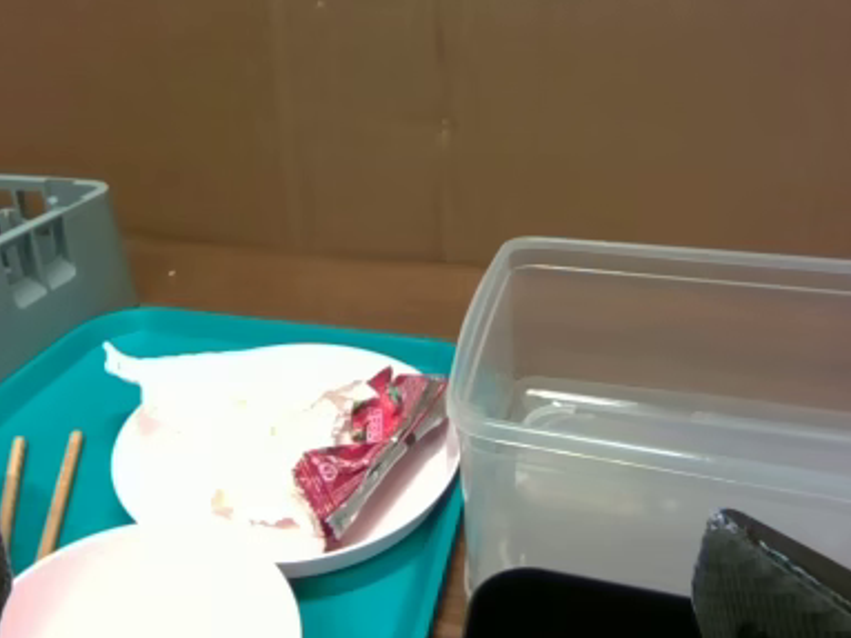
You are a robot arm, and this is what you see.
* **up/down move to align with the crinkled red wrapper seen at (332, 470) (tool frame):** down by 6 in
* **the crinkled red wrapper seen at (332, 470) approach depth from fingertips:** 8 in
